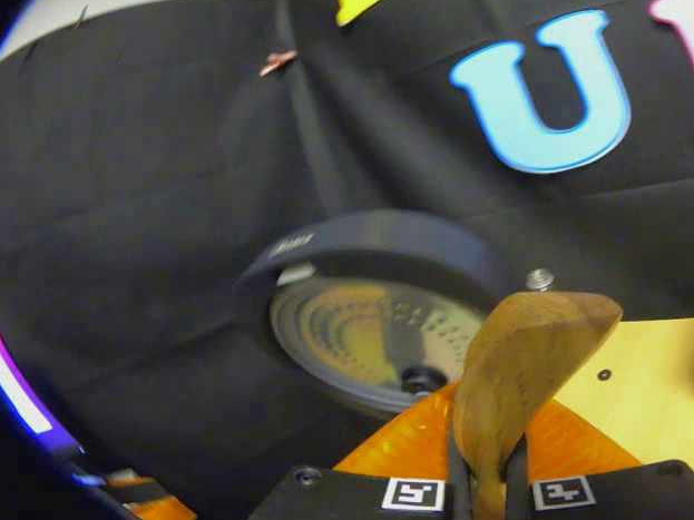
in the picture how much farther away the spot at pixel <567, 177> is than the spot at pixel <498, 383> It's 43.5 centimeters deeper.
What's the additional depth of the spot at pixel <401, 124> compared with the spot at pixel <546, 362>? Around 67.1 centimeters deeper.
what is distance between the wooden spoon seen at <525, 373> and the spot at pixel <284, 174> Roughly 106.0 centimeters in a straight line.
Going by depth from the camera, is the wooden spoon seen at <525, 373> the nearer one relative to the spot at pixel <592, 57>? yes
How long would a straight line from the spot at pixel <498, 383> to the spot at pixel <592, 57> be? Roughly 60.2 centimeters in a straight line.
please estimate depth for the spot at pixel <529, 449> It's about 7.9 centimeters away.
